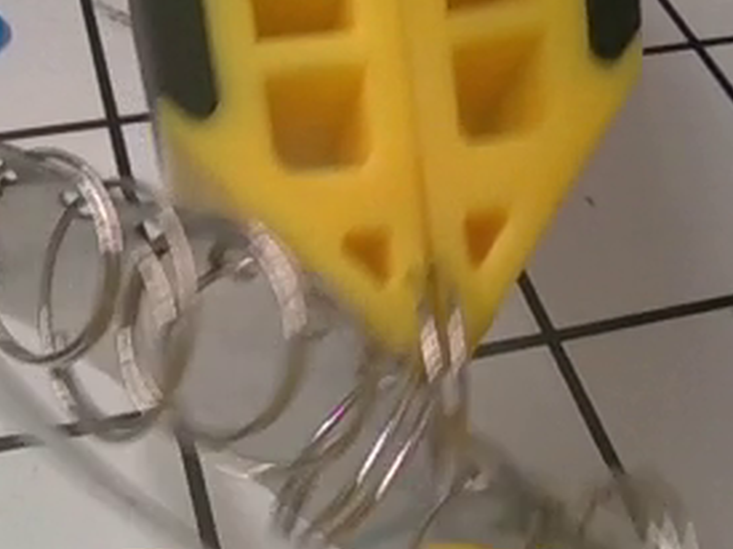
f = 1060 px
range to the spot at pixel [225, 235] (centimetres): 10.6
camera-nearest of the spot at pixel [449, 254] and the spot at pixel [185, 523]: spot at pixel [449, 254]
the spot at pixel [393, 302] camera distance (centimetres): 10.7
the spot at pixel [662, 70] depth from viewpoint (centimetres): 35.7
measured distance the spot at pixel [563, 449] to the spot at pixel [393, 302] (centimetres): 17.1
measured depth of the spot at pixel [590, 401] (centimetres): 27.6
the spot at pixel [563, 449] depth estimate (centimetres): 26.6
